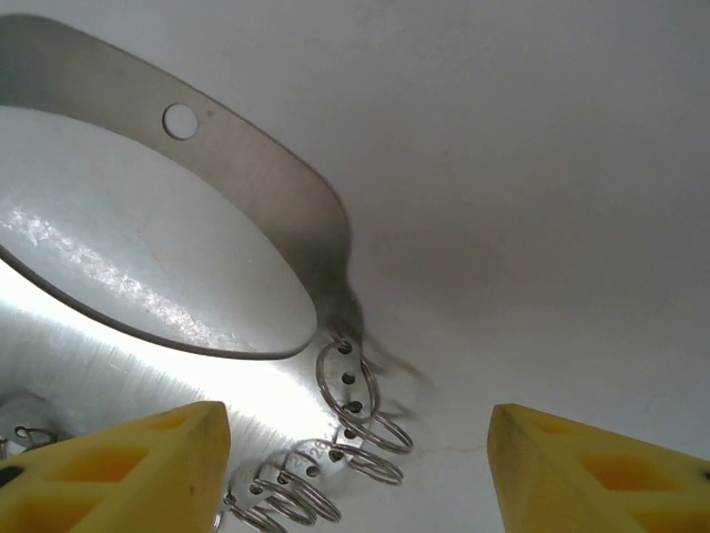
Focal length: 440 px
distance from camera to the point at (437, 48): 4.2 inches.
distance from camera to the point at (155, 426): 3.1 inches.
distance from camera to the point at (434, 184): 4.6 inches.
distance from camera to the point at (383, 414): 5.3 inches.
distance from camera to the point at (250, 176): 4.6 inches.
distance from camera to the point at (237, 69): 4.3 inches.
